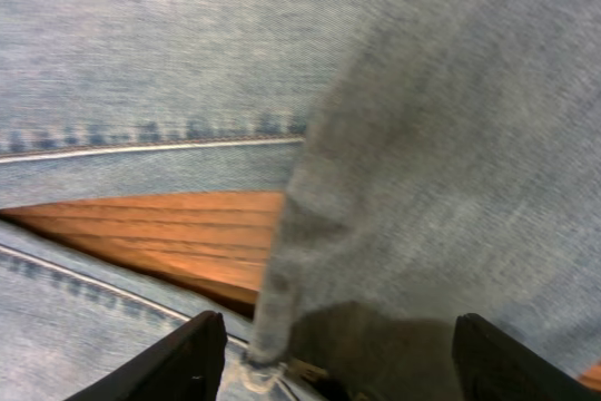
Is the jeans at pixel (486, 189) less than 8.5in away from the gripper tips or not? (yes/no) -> Yes.
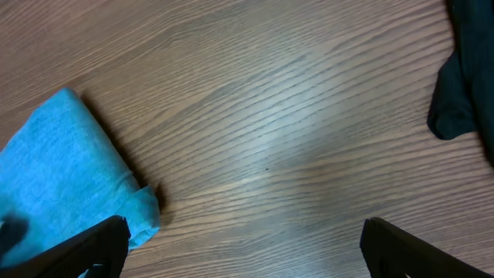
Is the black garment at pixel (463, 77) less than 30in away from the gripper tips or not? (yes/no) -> Yes.
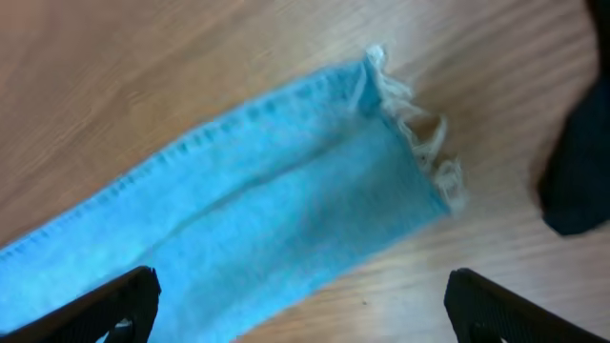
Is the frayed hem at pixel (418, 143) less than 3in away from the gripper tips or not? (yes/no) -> No.
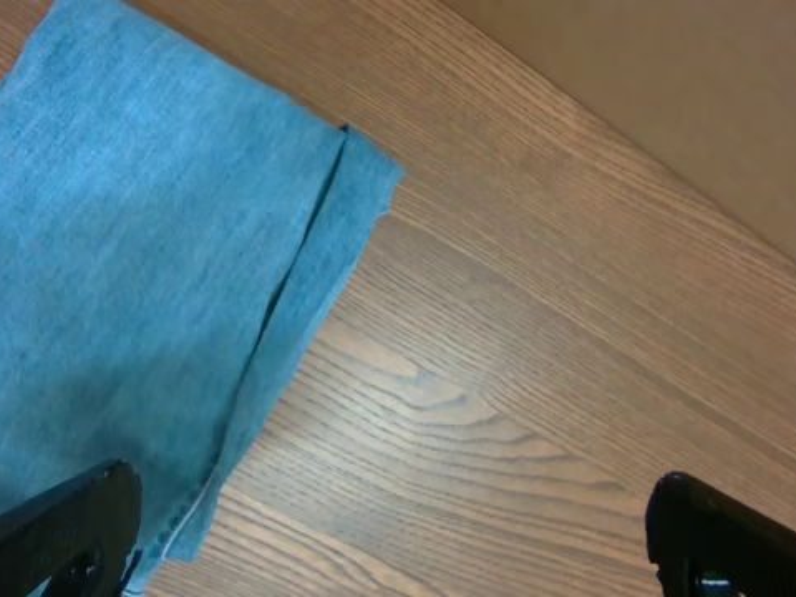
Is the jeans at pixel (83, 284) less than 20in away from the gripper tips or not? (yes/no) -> Yes.
